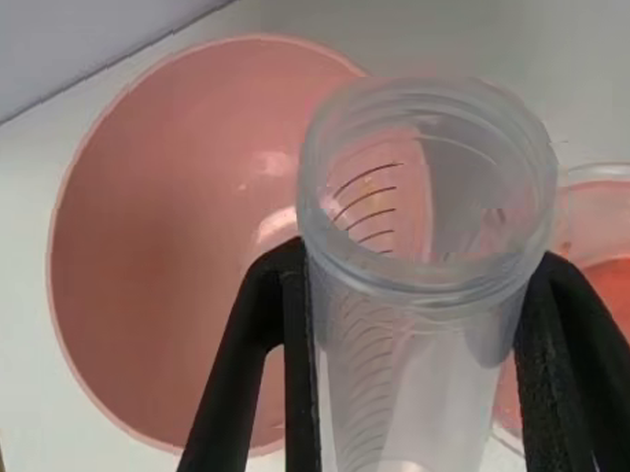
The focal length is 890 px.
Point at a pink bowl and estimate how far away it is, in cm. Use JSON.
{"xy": [175, 202], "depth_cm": 36.6}
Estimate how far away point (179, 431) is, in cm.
31.4
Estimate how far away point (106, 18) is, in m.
0.397
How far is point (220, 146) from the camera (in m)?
0.358
